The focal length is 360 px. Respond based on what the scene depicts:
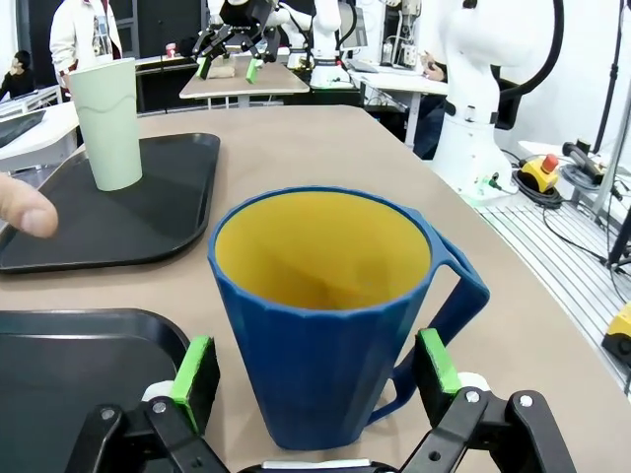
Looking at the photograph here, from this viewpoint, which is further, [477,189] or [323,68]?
[323,68]

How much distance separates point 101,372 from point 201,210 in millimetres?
203

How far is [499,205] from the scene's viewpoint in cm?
69.4

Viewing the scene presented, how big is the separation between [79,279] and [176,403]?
234mm

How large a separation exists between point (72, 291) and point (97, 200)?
16.6 centimetres

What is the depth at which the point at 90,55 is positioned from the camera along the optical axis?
139.4 cm

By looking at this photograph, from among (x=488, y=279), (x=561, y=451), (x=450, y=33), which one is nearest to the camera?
(x=561, y=451)

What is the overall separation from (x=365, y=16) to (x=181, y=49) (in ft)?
6.866

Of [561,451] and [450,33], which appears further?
[450,33]

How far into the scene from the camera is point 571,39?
5.903ft

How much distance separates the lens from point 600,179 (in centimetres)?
70.9

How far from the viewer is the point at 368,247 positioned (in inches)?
5.94

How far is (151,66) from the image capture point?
328.3cm

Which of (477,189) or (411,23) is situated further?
(411,23)

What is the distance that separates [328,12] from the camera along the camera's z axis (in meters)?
1.476

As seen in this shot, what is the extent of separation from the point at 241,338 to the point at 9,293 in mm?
283

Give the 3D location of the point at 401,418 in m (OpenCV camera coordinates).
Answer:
(0.049, 0.098, 0.179)

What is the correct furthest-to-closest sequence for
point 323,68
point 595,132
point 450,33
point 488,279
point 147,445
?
point 595,132 → point 323,68 → point 450,33 → point 488,279 → point 147,445

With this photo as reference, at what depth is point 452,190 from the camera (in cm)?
42.9

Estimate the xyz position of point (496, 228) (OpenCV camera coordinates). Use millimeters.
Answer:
(350, -27, 628)

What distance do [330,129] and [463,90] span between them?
285 millimetres

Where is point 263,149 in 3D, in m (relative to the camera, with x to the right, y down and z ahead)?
(-0.076, -0.139, 0.521)

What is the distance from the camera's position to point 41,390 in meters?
0.166
